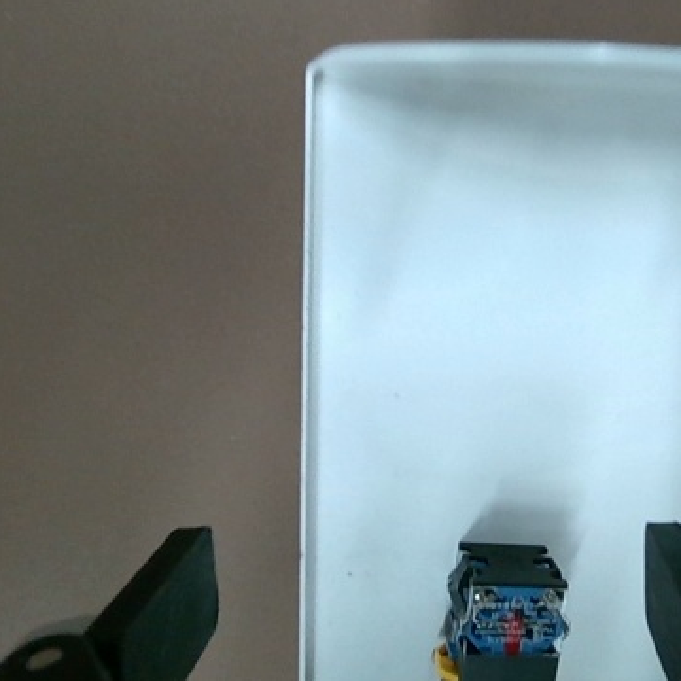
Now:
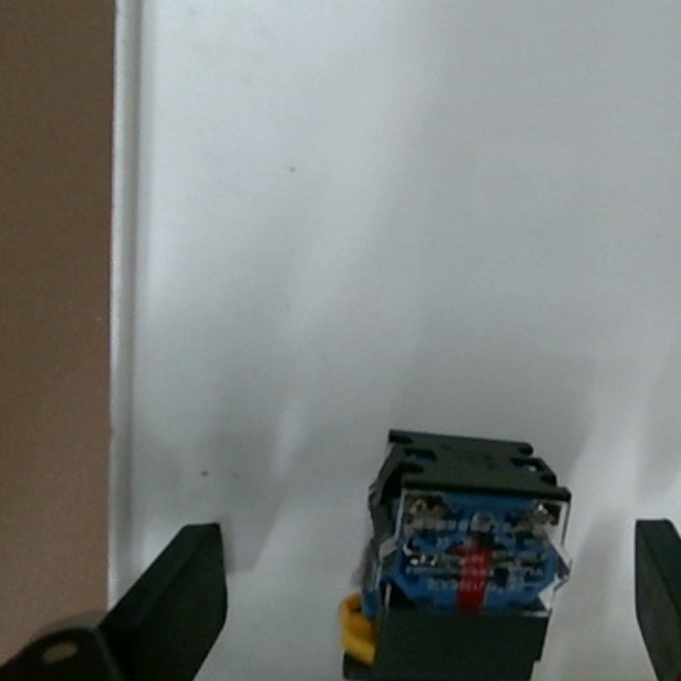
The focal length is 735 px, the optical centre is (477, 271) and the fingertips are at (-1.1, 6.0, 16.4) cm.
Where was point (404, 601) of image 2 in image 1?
[474, 649]
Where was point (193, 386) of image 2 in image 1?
[344, 524]
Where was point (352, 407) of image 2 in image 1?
[437, 534]
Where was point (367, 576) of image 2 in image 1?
[450, 633]
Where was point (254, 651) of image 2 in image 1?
[382, 680]
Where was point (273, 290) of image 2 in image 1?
[387, 465]
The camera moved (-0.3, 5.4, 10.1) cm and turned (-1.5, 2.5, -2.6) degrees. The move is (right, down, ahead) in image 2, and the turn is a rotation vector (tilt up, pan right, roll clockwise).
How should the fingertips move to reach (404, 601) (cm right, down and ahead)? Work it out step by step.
Same point in image 1: (474, 649)
Lens distortion: small, but there's too little parallax to triangulate reliably
Depth by eye ~ 13.4 cm
Right of the camera = (x - centre x) * depth / focal length = (404 - 477) * 13.4 / 735 = -1.3 cm
Down from the camera = (y - centre y) * depth / focal length = (601 - 271) * 13.4 / 735 = 6.0 cm
From the fingertips = (right, down, depth) - fingertips = (-1.3, 6.0, 13.4) - (-1.1, 6.0, 16.4) = (-0.2, 0.0, -3.0) cm
Between the fingers? maybe
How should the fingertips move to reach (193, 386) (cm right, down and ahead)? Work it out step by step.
Same point in image 1: (344, 524)
Lens distortion: small
With the camera's turn undone = (344, 524) rotated by (1.5, -2.5, 2.6) degrees = (301, 498)
Parallax in y = 498 - 386 = 112 px
Pixels from centre = 498 - 271 = 227 px
Depth = (focal length * move down - pixels from centre * move ahead) / parallax = (735 * 5.4 - 227 * 10.1) / 112 = (3969 - 2292.7) / 112 = 1676.3 / 112 = 15.0 cm
Right of the camera = (x - centre x) * depth / focal length = (193 - 477) * 15.0 / 735 = -5.8 cm
Down from the camera = (y - centre y) * depth / focal length = (386 - 271) * 15.0 / 735 = 2.3 cm
From the fingertips = (right, down, depth) - fingertips = (-5.8, 2.3, 15.0) - (-1.1, 6.0, 16.4) = (-4.7, -3.7, -1.4) cm
Between the fingers? no
